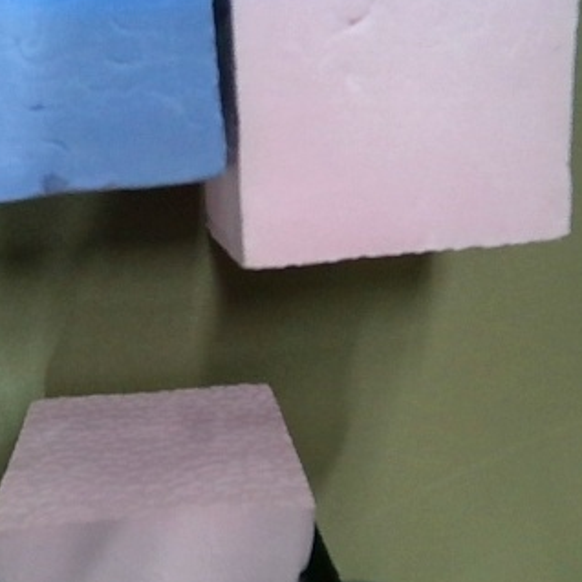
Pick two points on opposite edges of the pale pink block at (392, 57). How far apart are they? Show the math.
True span ≈ 5.8 cm
Opposite edges: (233, 53), (573, 63)
Span in the image = √((573 - 233)² + (63 - 53)²) = 340 px
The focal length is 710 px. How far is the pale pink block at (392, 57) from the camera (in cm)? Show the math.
Depth = focal length × true span / span in the image = 710 × 5.8 / 340 = 12.1 cm
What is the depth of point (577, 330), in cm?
19.6
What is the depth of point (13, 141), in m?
0.114
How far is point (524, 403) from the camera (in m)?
0.198
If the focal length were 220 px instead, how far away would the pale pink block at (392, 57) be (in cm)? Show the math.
Depth = focal length × true span / span in the image = 220 × 5.8 / 340 = 3.8 cm
